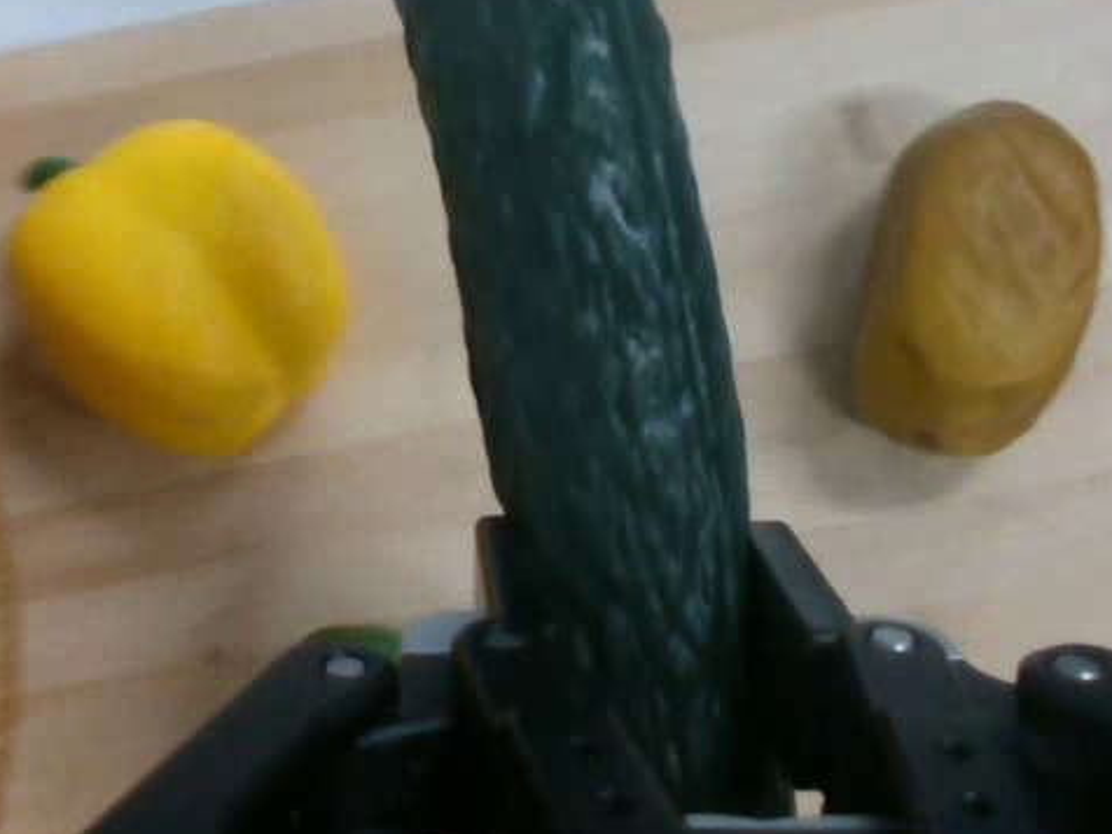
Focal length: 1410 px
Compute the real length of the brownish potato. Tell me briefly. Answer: 0.087 m or so.
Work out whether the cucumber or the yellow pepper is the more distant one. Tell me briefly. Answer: The yellow pepper is the more distant one.
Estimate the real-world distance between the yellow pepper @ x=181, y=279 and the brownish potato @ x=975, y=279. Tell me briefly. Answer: I'd say 0.184 m.
